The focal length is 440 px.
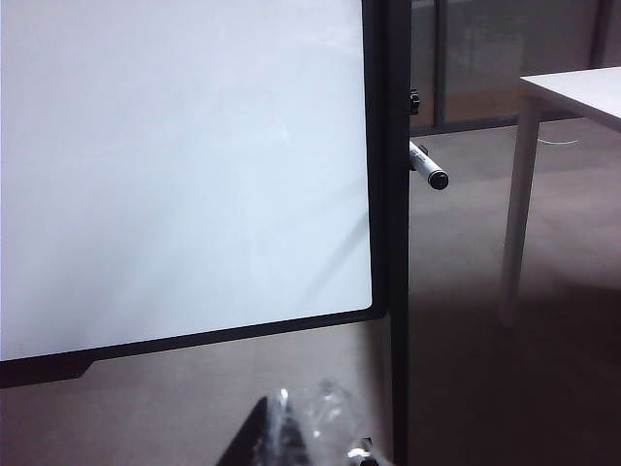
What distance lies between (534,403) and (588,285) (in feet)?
1.766

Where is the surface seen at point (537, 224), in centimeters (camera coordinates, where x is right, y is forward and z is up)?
(91.7, 184.0, 2.9)

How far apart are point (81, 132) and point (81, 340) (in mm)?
225

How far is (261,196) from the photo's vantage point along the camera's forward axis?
424 millimetres

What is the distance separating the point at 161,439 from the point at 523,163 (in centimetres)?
118.7

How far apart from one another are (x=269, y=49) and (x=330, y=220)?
0.556 ft

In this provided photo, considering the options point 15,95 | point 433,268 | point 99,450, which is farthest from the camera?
point 433,268

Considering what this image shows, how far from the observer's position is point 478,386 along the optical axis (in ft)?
3.933

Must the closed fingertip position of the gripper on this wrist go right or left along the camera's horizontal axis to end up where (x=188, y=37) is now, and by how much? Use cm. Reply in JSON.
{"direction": "left", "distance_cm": 9.3}

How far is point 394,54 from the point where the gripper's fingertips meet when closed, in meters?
0.330

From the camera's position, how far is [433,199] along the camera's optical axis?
6.910 ft

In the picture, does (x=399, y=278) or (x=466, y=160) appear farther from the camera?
(x=466, y=160)

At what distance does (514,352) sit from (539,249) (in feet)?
1.823

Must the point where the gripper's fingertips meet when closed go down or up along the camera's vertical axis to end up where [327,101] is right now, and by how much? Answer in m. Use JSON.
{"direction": "up", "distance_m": 0.153}

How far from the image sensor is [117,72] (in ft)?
1.185

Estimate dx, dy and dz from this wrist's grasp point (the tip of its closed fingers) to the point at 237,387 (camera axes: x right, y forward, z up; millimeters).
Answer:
(-228, 1233, -432)

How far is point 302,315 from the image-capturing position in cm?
49.4

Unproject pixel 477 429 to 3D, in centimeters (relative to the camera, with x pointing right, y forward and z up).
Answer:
(40.2, 110.3, -49.2)

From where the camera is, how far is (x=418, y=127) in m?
2.859

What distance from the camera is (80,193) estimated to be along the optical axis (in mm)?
401

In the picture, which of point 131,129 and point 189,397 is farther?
point 189,397

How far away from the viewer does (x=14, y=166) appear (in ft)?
1.259

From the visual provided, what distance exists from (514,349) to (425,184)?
3.685 ft

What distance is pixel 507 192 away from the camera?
2089 mm

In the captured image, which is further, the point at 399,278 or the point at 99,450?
the point at 99,450

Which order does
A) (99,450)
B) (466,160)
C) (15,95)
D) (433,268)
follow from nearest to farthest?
1. (15,95)
2. (99,450)
3. (433,268)
4. (466,160)

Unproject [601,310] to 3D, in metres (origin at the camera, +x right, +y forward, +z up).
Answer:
(0.886, 1.378, -0.244)
